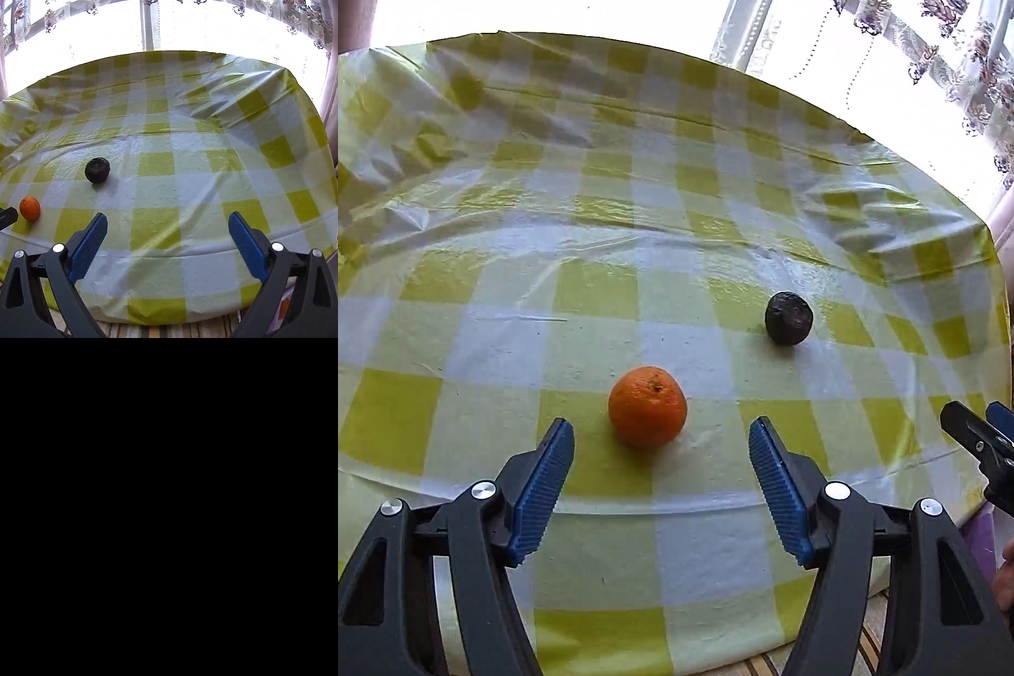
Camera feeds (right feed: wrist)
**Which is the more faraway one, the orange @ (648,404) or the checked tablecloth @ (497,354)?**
checked tablecloth

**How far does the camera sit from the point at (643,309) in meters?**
0.228

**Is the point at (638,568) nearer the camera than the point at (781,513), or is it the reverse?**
point at (781,513)

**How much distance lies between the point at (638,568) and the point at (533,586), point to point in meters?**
0.048

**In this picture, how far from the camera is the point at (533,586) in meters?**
0.105

